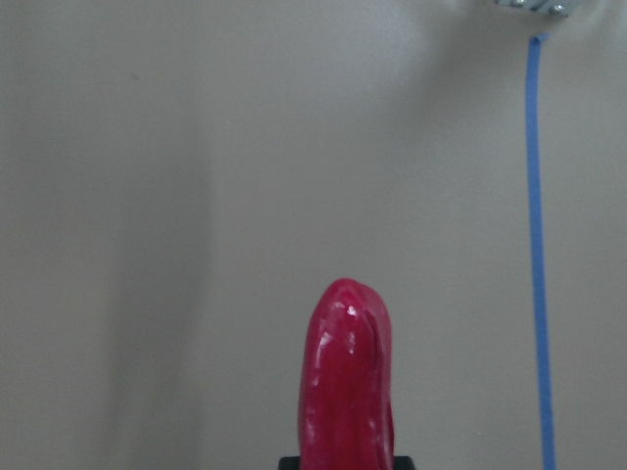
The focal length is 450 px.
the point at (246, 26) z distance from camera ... 30.8 centimetres
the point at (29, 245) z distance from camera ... 26.9 centimetres
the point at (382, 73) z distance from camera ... 32.1 centimetres
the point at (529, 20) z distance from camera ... 34.7 centimetres
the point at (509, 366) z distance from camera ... 31.5 centimetres
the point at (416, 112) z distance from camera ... 32.3 centimetres
